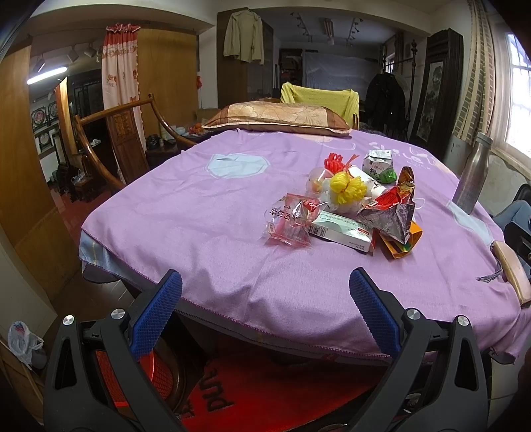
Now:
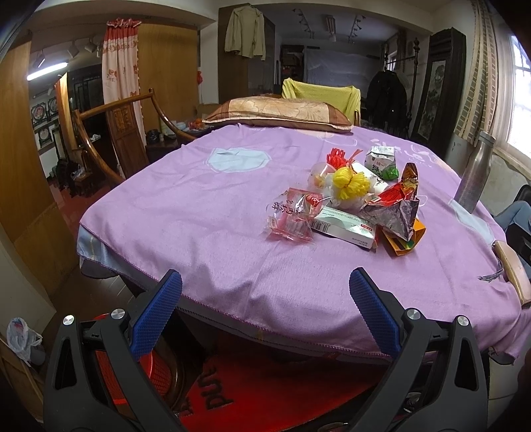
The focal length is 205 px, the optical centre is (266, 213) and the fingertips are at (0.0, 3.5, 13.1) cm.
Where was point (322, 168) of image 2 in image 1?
[320, 173]
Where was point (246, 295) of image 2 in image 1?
[245, 299]
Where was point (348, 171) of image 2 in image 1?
[345, 176]
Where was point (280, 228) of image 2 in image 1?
[279, 233]
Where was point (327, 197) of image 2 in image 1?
[325, 202]
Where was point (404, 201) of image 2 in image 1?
[400, 205]
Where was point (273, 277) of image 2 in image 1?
[271, 281]
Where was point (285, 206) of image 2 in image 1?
[283, 212]
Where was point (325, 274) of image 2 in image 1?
[323, 278]
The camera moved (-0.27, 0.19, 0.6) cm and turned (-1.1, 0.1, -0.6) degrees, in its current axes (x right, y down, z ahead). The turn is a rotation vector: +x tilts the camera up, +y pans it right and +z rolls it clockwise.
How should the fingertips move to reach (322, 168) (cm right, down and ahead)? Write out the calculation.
Same point in image 1: (320, 173)
Lens distortion: small
Without the rotation = (320, 173) rotated by (1.1, -0.1, 0.6) degrees = (320, 169)
Shift in x = 320 − 322 = -2 px, too small to triangulate
Depth ≈ 35.2 cm
Right of the camera ≈ 10.1 cm
Down from the camera ≈ -8.0 cm
Offset = (right, down, depth) − fingertips = (10.1, -8.0, 35.2) − (0.0, 3.5, 13.1) = (10.1, -11.5, 22.1) cm
Is that point where the fingertips would close? no
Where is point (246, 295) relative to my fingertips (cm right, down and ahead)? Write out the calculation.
Same point in image 1: (245, 299)
Lens distortion: small
Without the rotation = (245, 299) rotated by (1.1, -0.1, 0.6) degrees = (244, 294)
Shift in x = 244 − 246 = -2 px, too small to triangulate
Depth ≈ 19.2 cm
Right of the camera ≈ -1.9 cm
Down from the camera ≈ 8.2 cm
Offset = (right, down, depth) − fingertips = (-1.9, 8.2, 19.2) − (0.0, 3.5, 13.1) = (-1.9, 4.7, 6.1) cm
Is that point where the fingertips would close? no
